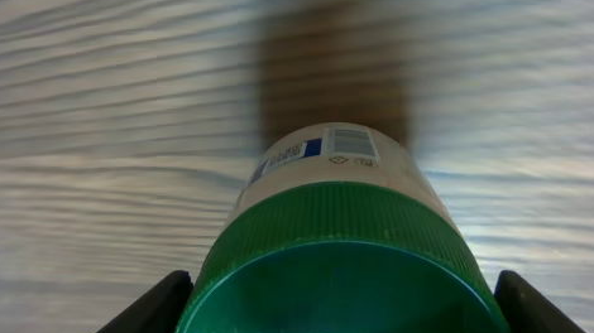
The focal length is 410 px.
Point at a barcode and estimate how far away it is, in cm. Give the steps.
Pixel: (350, 139)
Opposite edges: (332, 140), (371, 144)
Apparent size = sqrt((371 - 332)^2 + (144 - 140)^2) = 39 px
Physical size ≈ 1.2 cm
Depth = focal length * physical size / apparent size = 410 * 1.2 / 39 = 12.6 cm
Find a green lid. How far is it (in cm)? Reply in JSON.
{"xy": [341, 292], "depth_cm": 6.9}
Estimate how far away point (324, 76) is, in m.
0.157
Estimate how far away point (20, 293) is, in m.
0.225
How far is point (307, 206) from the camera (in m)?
0.078
